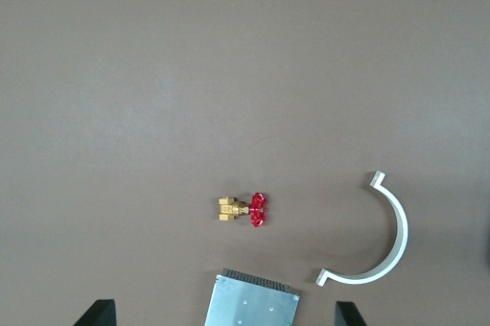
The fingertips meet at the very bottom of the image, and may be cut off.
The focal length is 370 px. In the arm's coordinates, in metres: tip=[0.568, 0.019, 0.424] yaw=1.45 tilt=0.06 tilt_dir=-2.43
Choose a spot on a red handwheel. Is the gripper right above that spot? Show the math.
Red handwheel: at (259, 209)
Going straight down, the gripper lands at: (254, 211)
Offset right in the image ≈ 0.007 m
Offset up in the image ≈ 0.002 m
Image right, in the arm's axes = (cos(yaw), sin(yaw)) = (cos(1.45), sin(1.45)) = (0.121, 0.993)
Image up, in the arm's axes = (-sin(yaw), cos(yaw)) = (-0.993, 0.121)
Move = offset right × image right + offset up × image up = 0.007 × (0.121, 0.993) + 0.002 × (-0.993, 0.121) = (-0.001, 0.007) m
New position = tip + move = (0.568, 0.019) + (-0.001, 0.007) = (0.567, 0.026) m
Length of the move = √((-0.001)² + 0.007²) = 0.007 m
Lined up (within 0.02 m)? 0.007 < 0.02, so yes
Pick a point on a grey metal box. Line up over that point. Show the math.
Grey metal box: at (251, 312)
Going straight down, the gripper lands at: (254, 211)
Offset right in the image ≈ -0.008 m
Offset up in the image ≈ -0.156 m
Image right, in the arm's axes = (cos(yaw), sin(yaw)) = (cos(1.45), sin(1.45)) = (0.121, 0.993)
Image up, in the arm's axes = (-sin(yaw), cos(yaw)) = (-0.993, 0.121)
Move = offset right × image right + offset up × image up = -0.008 × (0.121, 0.993) + (-0.156) × (-0.993, 0.121) = (0.154, -0.027) m
New position = tip + move = (0.568, 0.019) + (0.154, -0.027) = (0.722, -0.008) m
Length of the move = √(0.154² + (-0.027)²) = 0.156 m
Lined up before moving (within 0.02 m)? 0.156 ≥ 0.02, so no
